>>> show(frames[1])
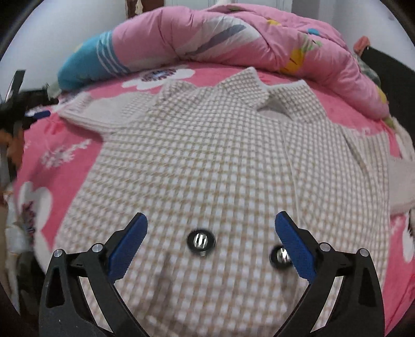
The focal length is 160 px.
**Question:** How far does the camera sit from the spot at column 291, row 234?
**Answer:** About 8.1 cm.

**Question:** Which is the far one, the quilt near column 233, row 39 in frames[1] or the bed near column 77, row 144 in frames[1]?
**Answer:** Farther: the quilt

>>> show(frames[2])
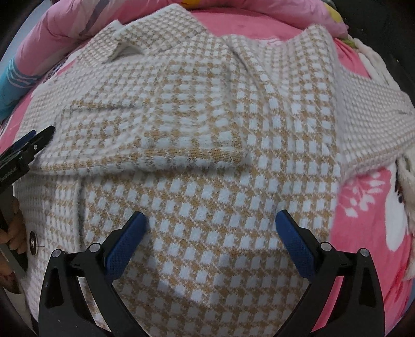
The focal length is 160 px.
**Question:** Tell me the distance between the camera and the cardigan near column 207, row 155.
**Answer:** I'd say 9.5 cm.

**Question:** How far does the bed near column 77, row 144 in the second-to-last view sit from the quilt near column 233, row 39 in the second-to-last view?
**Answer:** 53.2 cm or so.

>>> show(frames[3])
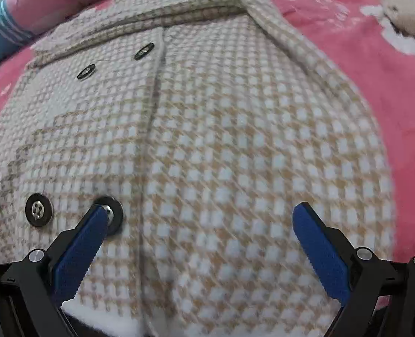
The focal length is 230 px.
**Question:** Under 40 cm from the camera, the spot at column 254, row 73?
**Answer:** Yes.

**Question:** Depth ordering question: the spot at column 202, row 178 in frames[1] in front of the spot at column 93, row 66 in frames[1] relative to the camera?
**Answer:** Yes.

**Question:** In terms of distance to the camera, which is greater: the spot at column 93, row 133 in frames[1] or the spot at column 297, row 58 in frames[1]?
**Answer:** The spot at column 297, row 58 in frames[1].

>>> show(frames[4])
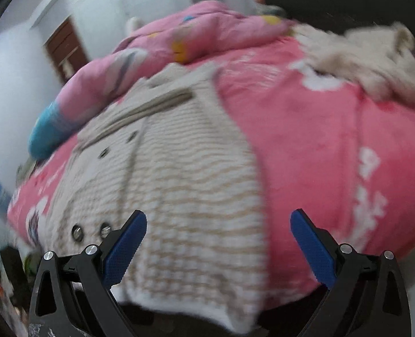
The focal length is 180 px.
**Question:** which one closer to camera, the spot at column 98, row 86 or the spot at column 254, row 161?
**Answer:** The spot at column 254, row 161 sits closer.

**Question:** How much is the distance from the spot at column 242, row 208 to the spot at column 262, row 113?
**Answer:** 15.4 cm

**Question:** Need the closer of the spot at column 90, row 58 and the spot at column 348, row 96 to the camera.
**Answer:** the spot at column 348, row 96

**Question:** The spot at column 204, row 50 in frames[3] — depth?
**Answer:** 19.8 cm.

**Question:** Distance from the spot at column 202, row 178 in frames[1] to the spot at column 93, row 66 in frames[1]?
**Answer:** Estimated: 66.9 cm.

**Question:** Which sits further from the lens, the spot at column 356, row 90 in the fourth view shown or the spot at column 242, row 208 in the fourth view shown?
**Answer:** That would be the spot at column 356, row 90 in the fourth view shown.

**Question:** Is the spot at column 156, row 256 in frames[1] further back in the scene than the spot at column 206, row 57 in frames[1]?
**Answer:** No.

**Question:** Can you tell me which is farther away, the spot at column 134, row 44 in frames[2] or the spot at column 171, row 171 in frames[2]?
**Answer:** Probably the spot at column 134, row 44 in frames[2].

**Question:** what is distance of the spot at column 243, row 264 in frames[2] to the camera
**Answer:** It's roughly 8.9 cm from the lens.

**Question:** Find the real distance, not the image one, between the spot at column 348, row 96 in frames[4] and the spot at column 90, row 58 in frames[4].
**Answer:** The distance is about 300.9 cm.

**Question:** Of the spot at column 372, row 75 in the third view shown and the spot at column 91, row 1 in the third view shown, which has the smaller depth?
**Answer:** The spot at column 372, row 75 in the third view shown sits closer.

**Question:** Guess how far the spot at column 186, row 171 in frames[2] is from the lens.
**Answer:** Its depth is about 10.5 cm.

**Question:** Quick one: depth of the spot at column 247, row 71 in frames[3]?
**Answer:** It's about 17.2 cm away.

